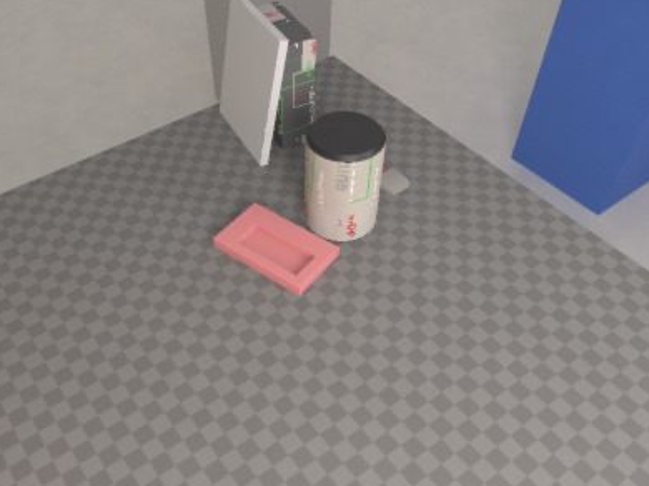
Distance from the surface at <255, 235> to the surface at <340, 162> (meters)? 0.13
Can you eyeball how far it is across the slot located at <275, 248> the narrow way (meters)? 0.03
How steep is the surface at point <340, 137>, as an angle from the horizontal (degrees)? 0
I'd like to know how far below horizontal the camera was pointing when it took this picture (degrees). 46
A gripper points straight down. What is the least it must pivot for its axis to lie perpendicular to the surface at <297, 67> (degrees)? 90
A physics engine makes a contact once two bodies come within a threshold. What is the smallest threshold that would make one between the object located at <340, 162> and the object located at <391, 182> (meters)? 0.03
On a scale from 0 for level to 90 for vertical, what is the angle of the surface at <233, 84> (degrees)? 79
